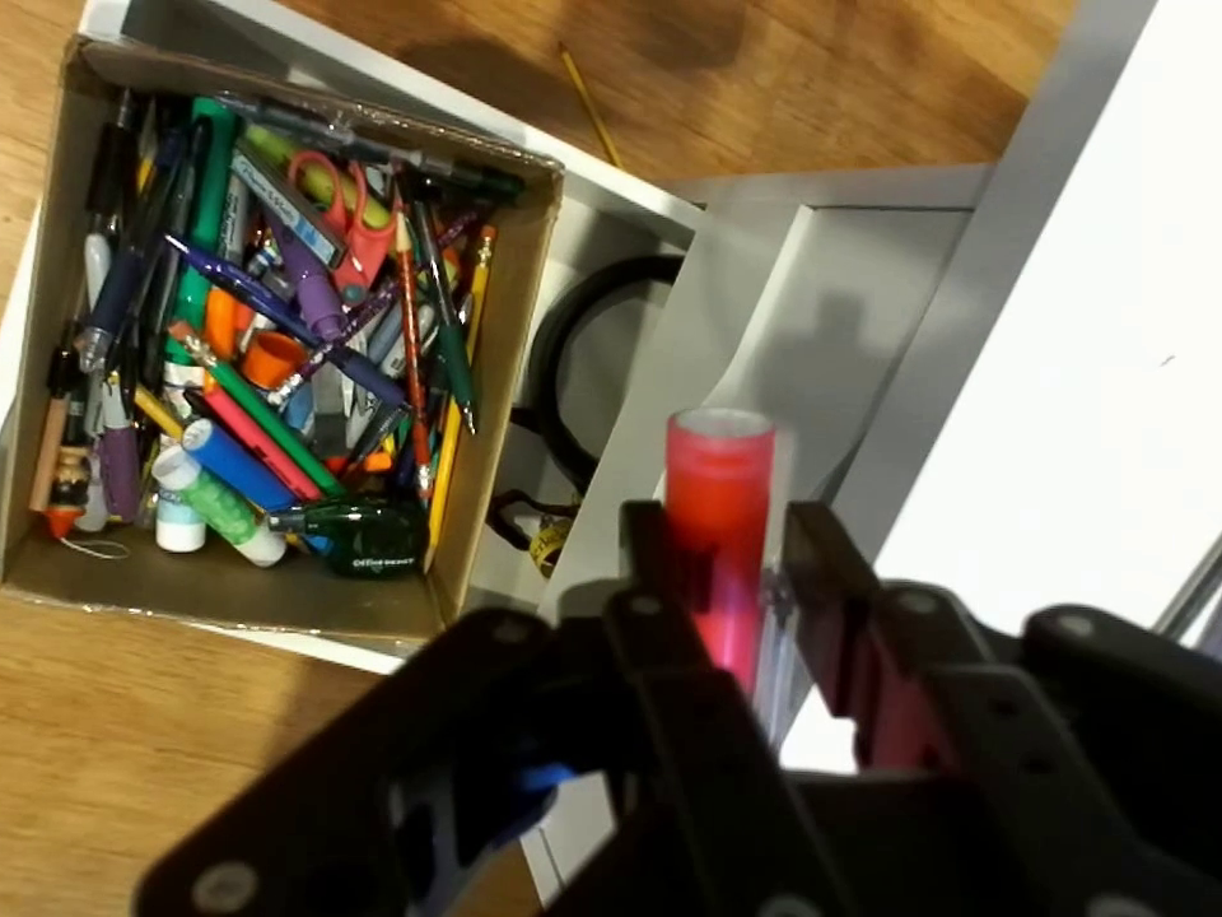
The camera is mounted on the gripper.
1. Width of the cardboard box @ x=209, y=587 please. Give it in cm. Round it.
20cm.
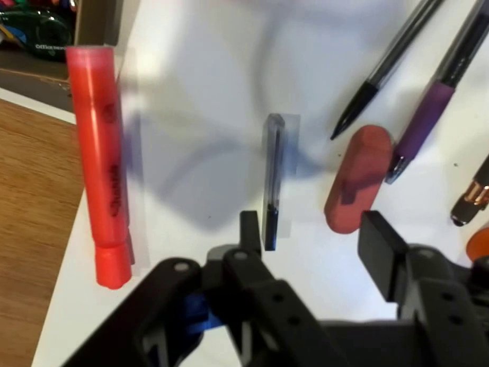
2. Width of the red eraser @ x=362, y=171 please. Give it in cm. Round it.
2cm.
